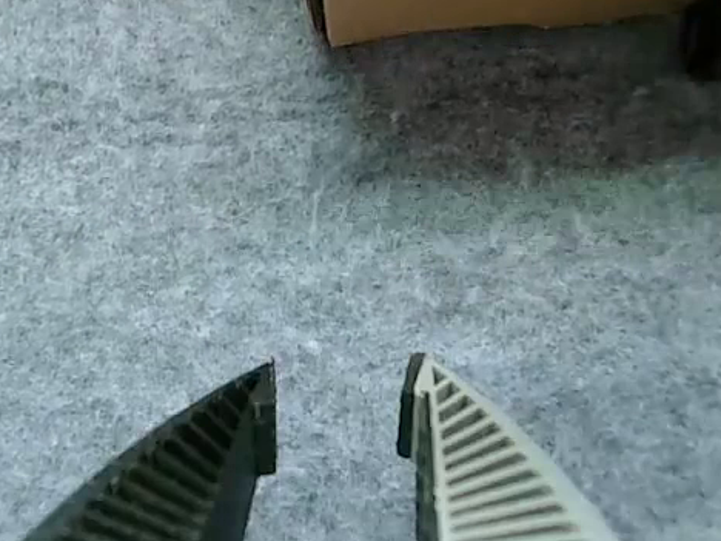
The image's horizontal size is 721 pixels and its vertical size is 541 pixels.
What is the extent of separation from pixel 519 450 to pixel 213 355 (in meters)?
0.070

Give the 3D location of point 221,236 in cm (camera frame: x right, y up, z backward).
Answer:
(-3.0, 0.7, -15.1)

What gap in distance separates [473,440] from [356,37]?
0.092 metres

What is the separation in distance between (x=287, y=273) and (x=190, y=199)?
27 mm

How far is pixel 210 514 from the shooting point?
9.1 centimetres

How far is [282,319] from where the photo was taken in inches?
5.83

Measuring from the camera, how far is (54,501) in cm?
14.2

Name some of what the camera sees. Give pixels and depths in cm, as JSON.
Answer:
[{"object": "carpet", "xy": [46, 142], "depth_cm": 15.3}]

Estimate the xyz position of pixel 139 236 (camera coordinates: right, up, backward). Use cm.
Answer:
(-4.9, 0.7, -15.0)

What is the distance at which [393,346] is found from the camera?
0.148 metres

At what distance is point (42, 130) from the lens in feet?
0.503

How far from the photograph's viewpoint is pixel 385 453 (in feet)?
0.474

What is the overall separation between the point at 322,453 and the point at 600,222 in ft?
0.247

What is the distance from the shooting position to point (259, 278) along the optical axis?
5.88 inches

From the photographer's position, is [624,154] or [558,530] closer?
[558,530]

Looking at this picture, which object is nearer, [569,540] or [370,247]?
[569,540]

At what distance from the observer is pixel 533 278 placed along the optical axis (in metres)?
0.151
